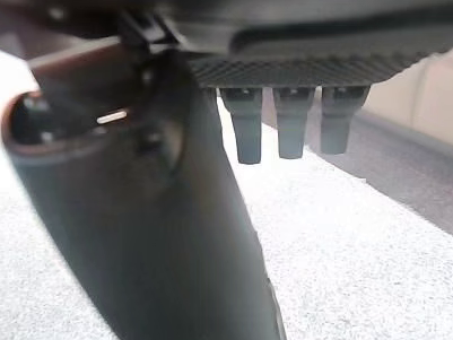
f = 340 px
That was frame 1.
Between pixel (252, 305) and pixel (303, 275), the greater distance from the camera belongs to pixel (303, 275).
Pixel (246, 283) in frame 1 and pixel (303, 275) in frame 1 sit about 0.490 metres from each other.
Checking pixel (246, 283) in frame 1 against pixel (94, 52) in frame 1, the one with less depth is pixel (94, 52) in frame 1.
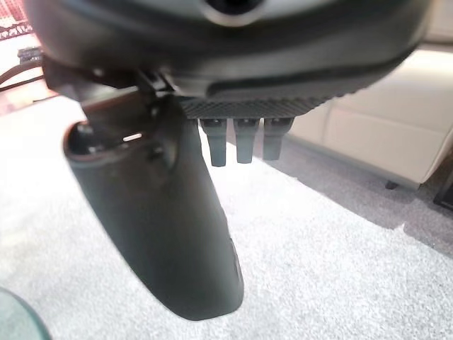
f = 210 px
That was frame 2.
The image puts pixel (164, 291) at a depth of 0.077 metres.
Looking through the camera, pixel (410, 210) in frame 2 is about 0.574 metres away.
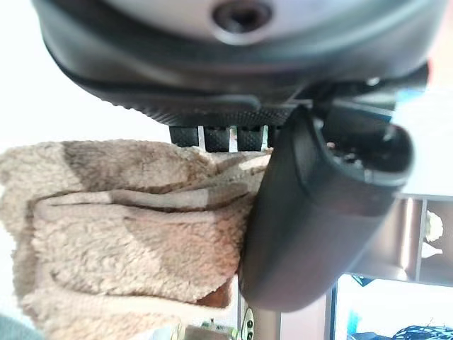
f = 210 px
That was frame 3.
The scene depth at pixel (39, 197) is 0.079 metres.
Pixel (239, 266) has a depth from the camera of 0.079 metres.
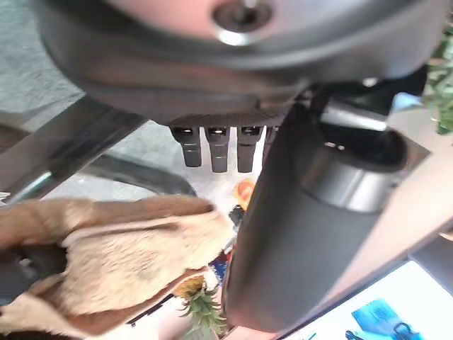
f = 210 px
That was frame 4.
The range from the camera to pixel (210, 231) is 0.162 metres.
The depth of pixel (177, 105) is 0.066 metres.
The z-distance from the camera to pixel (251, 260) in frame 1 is 0.080 metres.
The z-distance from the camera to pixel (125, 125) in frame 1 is 0.057 metres.
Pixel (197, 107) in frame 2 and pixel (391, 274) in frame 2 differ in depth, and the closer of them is pixel (197, 107) in frame 2.
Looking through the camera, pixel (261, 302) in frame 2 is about 0.462 metres away.
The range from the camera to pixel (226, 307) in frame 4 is 0.098 metres.
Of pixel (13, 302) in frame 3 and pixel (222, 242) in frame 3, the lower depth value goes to pixel (222, 242) in frame 3.
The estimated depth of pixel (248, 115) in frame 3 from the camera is 0.072 metres.
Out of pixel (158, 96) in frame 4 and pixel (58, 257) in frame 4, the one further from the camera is pixel (58, 257) in frame 4.
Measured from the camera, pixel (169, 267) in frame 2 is 0.073 metres away.
